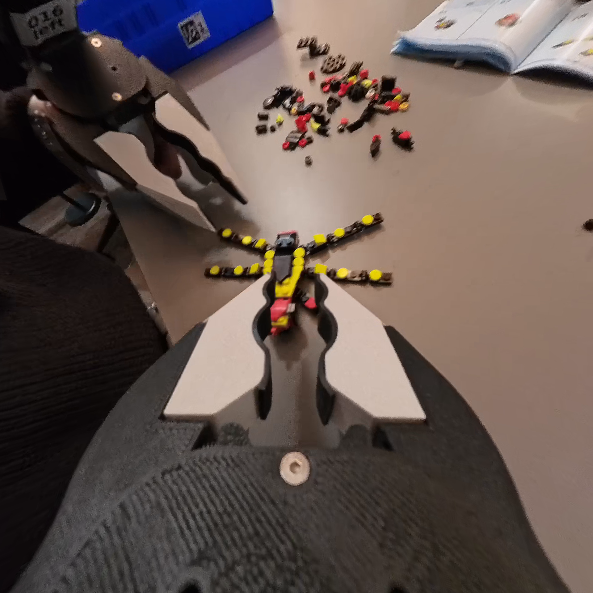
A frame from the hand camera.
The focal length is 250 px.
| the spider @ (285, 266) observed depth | 18.7 centimeters |
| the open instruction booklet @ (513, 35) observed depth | 23.3 centimeters |
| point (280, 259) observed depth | 19.0 centimeters |
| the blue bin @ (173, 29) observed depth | 37.5 centimeters |
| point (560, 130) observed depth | 19.9 centimeters |
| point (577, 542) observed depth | 11.4 centimeters |
